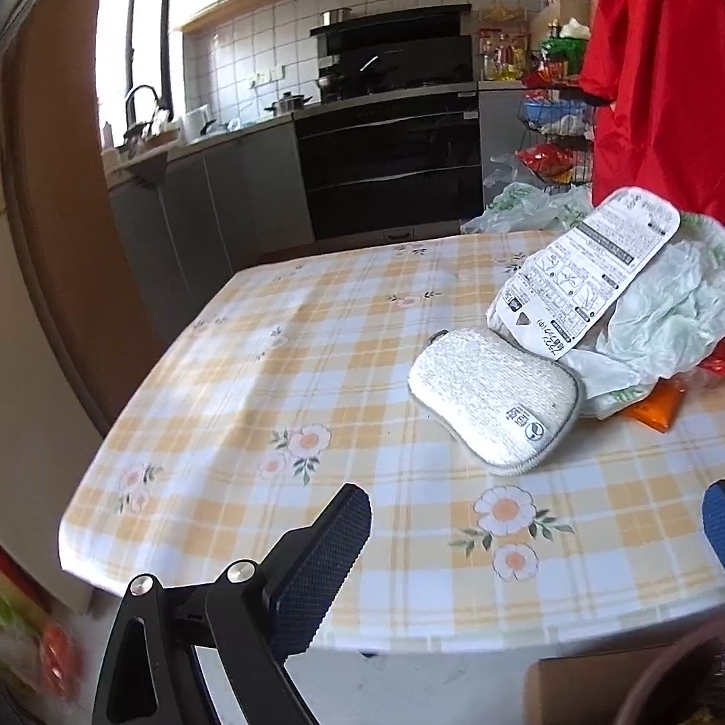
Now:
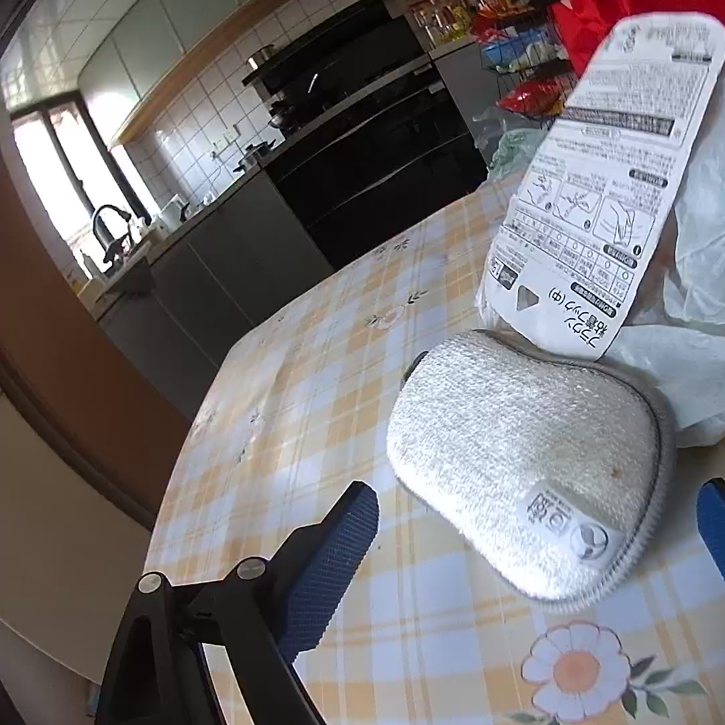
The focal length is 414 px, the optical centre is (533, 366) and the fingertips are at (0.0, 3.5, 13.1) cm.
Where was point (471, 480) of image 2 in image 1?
[472, 399]
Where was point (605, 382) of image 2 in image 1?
[557, 368]
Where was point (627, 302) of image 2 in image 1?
[578, 338]
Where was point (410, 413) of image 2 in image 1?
[435, 359]
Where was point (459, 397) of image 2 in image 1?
[473, 357]
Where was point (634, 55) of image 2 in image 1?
[630, 213]
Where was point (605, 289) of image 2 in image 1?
[569, 328]
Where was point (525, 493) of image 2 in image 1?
[503, 408]
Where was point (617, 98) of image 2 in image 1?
[612, 232]
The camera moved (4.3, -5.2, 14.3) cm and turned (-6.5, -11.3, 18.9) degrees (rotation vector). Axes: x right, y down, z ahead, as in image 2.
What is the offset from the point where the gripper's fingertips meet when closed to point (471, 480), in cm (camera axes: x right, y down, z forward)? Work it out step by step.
Match in image 1: (472, 399)
Lens distortion: small
Without the rotation = (472, 399) rotated by (6.5, 11.3, -18.9) degrees = (559, 357)
Shift in y = 357 - 480 = -123 px
Pixels from centre = 357 - 366 = -9 px
Depth = (focal length · move down - pixels from centre · move ahead) / shift = (414 · (-5.2) - (-9) · 14.3) / (-123) = (-2152.8 - (-128.7)) / (-123) = -2024.1 / (-123) = 16.5 cm
Right of the camera ≈ -2.6 cm
Down from the camera ≈ 4.7 cm
Offset = (right, down, depth) - fingertips = (-2.6, 4.7, 16.5) - (0.0, 3.5, 13.1) = (-2.6, 1.2, 3.4) cm
Between the fingers? no
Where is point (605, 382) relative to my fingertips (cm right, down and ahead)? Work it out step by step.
Match in image 1: (557, 368)
Lens distortion: small
Without the rotation = (557, 368) rotated by (6.5, 11.3, -18.9) degrees = (631, 299)
Shift in y = 299 - 382 = -83 px
Pixels from centre = 299 - 366 = -67 px
Depth = (focal length · move down - pixels from centre · move ahead) / shift = (414 · (-5.2) - (-67) · 14.3) / (-83) = (-2152.8 - (-958.1)) / (-83) = -1194.7 / (-83) = 14.4 cm
Right of the camera = (x - centre x) · depth / focal length = (605 - 533) · 14.4 / 414 = 2.5 cm
Down from the camera = (y - centre y) · depth / focal length = (382 - 366) · 14.4 / 414 = 0.6 cm
Offset = (right, down, depth) - fingertips = (2.5, 0.6, 14.4) - (0.0, 3.5, 13.1) = (2.5, -2.9, 1.3) cm
Between the fingers? no
